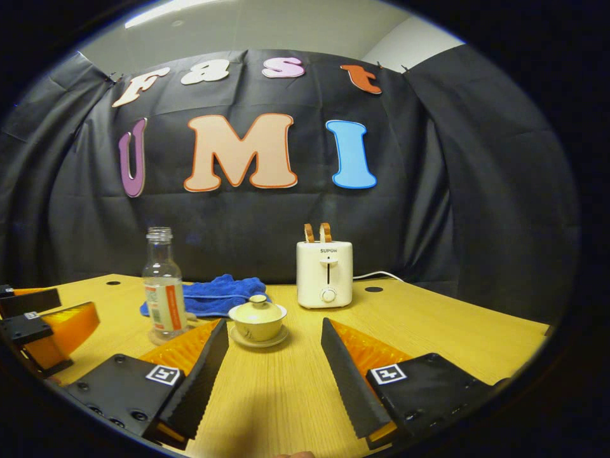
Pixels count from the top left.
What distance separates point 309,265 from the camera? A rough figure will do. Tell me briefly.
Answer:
Somewhere near 44 cm.
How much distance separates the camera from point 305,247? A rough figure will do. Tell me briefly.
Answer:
Estimated at 45 cm.
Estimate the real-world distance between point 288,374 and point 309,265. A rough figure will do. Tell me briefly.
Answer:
Somewhere around 28 cm.
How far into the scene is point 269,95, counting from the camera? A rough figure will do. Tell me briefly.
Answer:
Its depth is about 63 cm.
